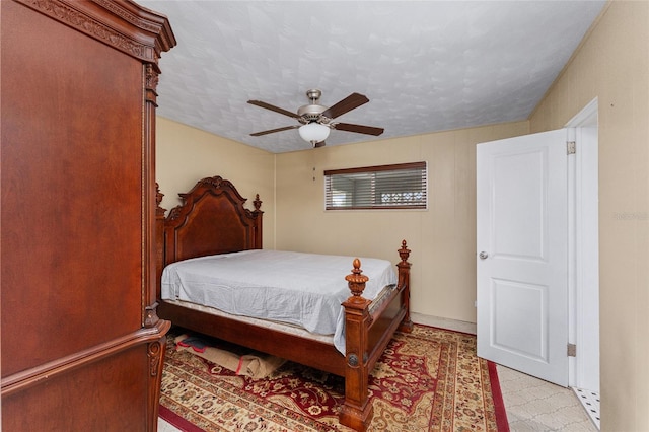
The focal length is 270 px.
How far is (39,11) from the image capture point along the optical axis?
78 cm

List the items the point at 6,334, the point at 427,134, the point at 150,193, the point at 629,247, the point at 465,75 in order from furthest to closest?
the point at 427,134, the point at 465,75, the point at 629,247, the point at 150,193, the point at 6,334

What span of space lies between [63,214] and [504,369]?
10.3ft

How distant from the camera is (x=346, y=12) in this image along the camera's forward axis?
4.90 feet

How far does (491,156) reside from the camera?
2.53 meters

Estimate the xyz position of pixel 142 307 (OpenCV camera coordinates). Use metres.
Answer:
(-0.72, 0.36, 1.07)

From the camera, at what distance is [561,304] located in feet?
7.00

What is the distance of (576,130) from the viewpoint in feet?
6.75

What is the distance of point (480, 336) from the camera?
2570 millimetres

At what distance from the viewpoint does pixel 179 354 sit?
265 centimetres

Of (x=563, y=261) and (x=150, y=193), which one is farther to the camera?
(x=563, y=261)

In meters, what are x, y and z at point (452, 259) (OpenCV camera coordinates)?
(1.65, 0.55, 3.48)

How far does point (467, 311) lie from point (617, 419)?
198 cm

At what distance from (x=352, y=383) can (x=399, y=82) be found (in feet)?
7.58

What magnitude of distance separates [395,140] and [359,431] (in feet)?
10.8

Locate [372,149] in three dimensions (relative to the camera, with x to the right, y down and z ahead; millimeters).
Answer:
(705, -972, 3971)

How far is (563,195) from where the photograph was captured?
2.13 metres

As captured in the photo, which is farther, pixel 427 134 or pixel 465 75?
pixel 427 134

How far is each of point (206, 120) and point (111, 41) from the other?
2.40 metres

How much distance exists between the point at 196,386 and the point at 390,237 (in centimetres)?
279

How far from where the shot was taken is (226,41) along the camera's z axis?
1731 mm

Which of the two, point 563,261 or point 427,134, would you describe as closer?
point 563,261

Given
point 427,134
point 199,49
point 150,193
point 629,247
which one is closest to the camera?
point 150,193
